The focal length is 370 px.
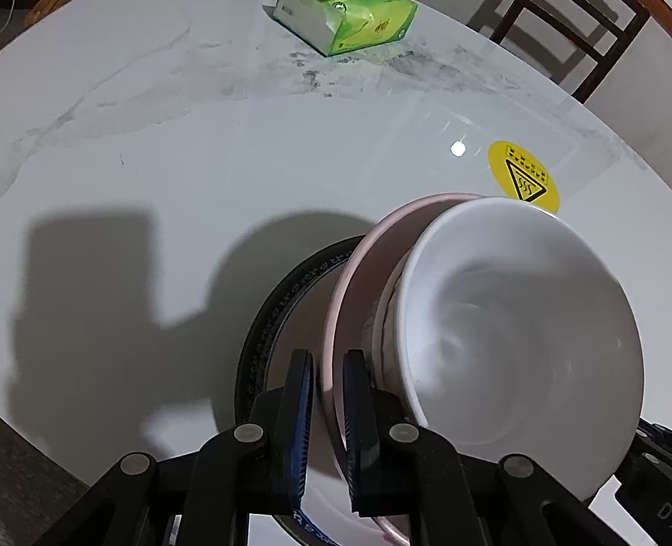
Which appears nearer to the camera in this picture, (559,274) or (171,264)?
(559,274)

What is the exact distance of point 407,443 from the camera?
73mm

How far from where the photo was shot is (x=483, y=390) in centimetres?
15.7

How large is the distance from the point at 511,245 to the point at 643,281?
0.376 meters

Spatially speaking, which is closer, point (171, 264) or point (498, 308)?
point (498, 308)

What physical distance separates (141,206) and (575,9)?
1235mm

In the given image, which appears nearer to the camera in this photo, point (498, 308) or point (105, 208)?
point (498, 308)

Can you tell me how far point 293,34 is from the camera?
34.3 cm

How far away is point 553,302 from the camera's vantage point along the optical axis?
0.153 m

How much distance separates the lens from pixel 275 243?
235 mm

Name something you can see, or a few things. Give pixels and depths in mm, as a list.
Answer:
- deep white glazed bowl [514,326]: 164 mm
- green tissue pack [347,16]: 302 mm
- white marble-look table [153,143]: 240 mm
- dark wooden chair [569,18]: 763 mm
- shallow pale pink ceramic plate [352,289]: 130 mm

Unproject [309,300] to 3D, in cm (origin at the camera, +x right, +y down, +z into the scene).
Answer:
(-1.3, 1.4, 18.9)

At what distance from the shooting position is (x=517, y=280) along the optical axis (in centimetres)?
15.8

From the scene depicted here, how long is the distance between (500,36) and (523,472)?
3.644 feet

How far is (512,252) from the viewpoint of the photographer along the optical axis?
0.151 m

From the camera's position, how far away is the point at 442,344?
16.0 centimetres

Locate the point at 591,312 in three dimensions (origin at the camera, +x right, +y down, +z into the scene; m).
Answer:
(0.116, 0.018, 0.140)

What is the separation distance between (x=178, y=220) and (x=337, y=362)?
0.514 feet
